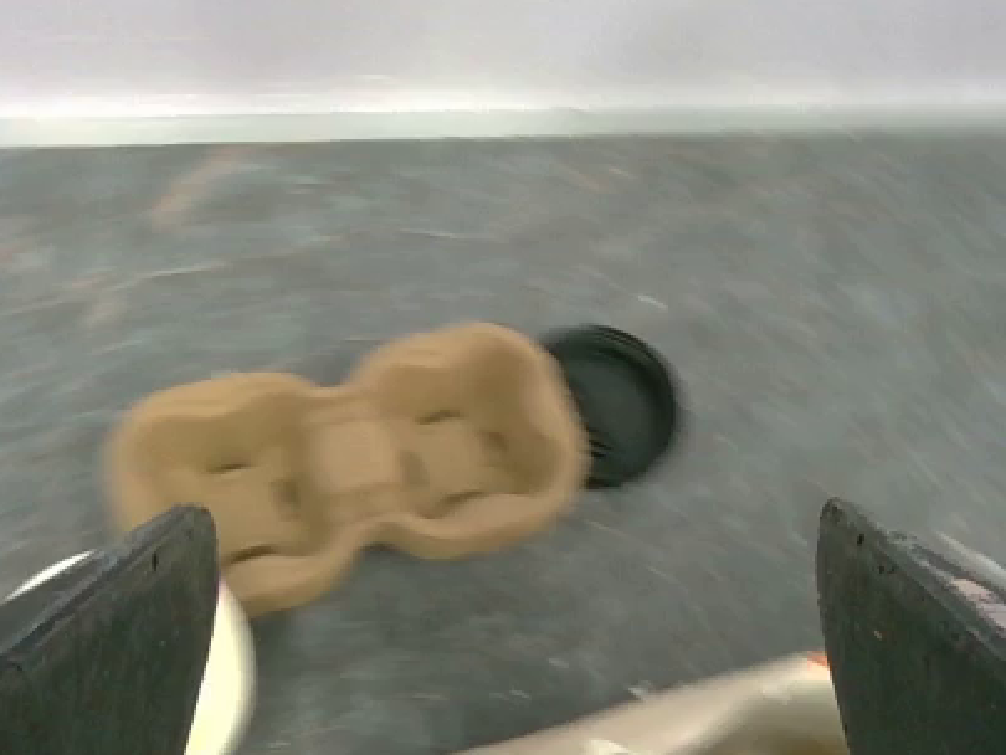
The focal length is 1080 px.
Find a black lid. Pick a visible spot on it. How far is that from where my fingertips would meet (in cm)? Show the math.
Where the fingertips would meet: pixel (512, 530), depth ~ 14.9 cm
Black lid: pixel (622, 386), depth ~ 60.6 cm
Ahead = object depth - fingertip depth = 60.6 - 14.9 = 45.7 cm
Right of the fingertips ~ 5.5 cm
Down from the fingertips ~ -2.4 cm
Total distance = sqrt(ahead**2 + right**2 + down**2) = sqrt(45.7**2 + 5.5**2 + (-2.4)**2) = 46.1 cm
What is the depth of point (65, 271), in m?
0.584
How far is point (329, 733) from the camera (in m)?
0.515
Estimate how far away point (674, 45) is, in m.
0.685
